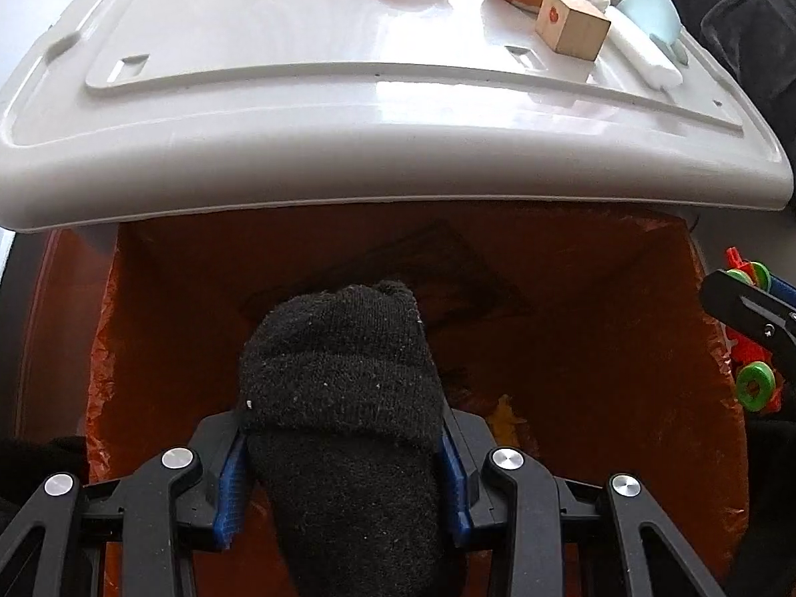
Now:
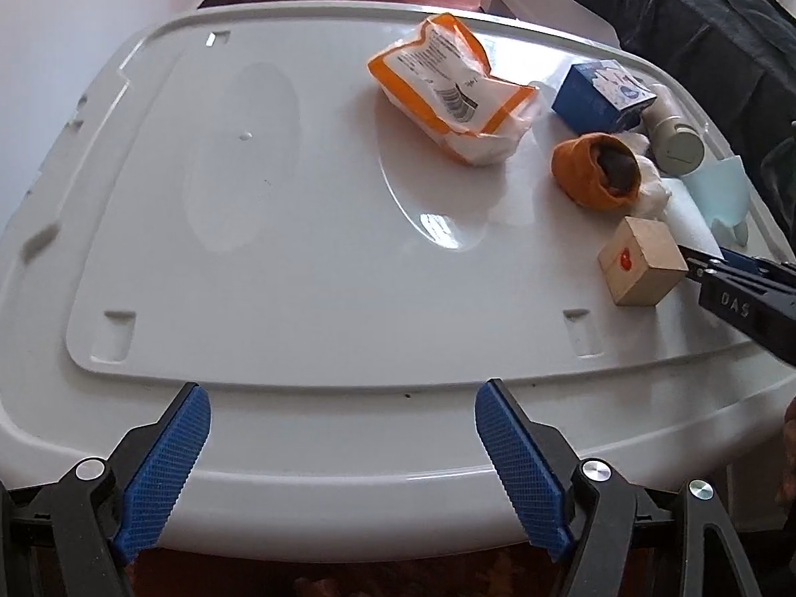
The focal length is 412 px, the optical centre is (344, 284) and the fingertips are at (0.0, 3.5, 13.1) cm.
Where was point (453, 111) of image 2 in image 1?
out of view
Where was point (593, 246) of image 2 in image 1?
[530, 23]
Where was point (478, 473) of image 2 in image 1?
[435, 105]
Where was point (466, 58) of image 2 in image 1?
out of view
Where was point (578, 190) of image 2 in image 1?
out of view
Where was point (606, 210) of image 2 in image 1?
[536, 0]
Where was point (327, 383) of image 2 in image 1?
[308, 64]
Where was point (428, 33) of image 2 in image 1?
out of view
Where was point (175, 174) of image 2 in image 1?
out of view
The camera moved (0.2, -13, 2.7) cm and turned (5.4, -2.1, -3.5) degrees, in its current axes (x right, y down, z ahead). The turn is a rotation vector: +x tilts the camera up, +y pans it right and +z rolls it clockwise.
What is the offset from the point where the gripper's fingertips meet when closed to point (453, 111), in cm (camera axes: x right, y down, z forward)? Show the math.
Same point in image 1: out of view, so can't triangulate
Estimated depth ≈ 22.7 cm
Right of the camera ≈ 6.6 cm
Down from the camera ≈ -10.4 cm
Offset = (right, down, depth) - fingertips = (6.6, -10.4, 22.7) - (0.0, 3.5, 13.1) = (6.6, -13.9, 9.6) cm
Between the fingers? no
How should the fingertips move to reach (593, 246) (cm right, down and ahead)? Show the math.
Same point in image 1: (530, 23)
Lens distortion: too large to triangulate
Estimated depth ≈ 21.0 cm
Right of the camera ≈ 14.7 cm
Down from the camera ≈ -2.2 cm
Offset = (right, down, depth) - fingertips = (14.7, -2.2, 21.0) - (0.0, 3.5, 13.1) = (14.7, -5.7, 7.9) cm
Between the fingers? no
